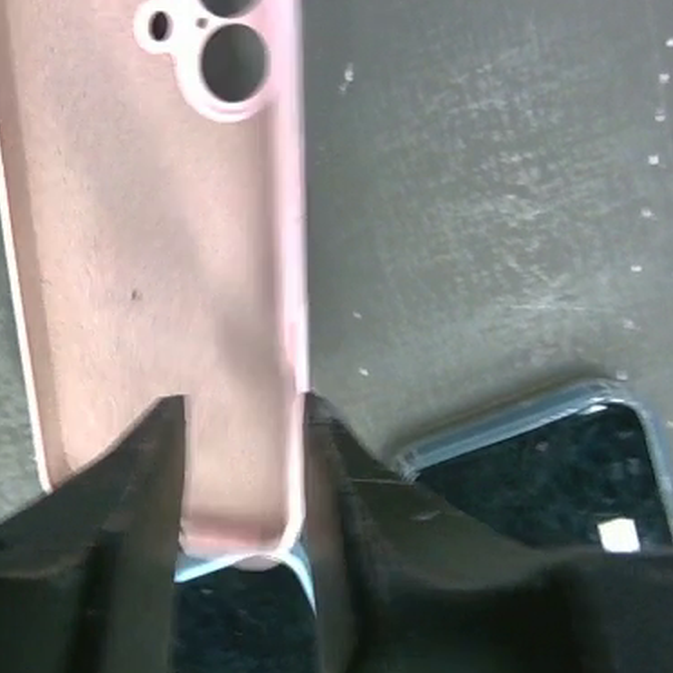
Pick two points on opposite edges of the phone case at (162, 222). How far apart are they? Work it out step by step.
Actual size: about 7.6 cm
Edge pixels: (4, 228), (303, 218)
Size in pixels = sqrt((303 - 4)^2 + (228 - 218)^2) = 299 px
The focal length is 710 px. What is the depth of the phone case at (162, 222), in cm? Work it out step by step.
Depth = focal length * actual size / size in pixels = 710 * 7.6 / 299 = 18.0 cm
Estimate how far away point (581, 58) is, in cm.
17.0
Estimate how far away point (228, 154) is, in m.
0.174
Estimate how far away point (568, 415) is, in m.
0.186
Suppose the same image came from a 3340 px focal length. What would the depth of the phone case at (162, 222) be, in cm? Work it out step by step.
Depth = focal length * actual size / size in pixels = 3340 * 7.6 / 299 = 84.9 cm
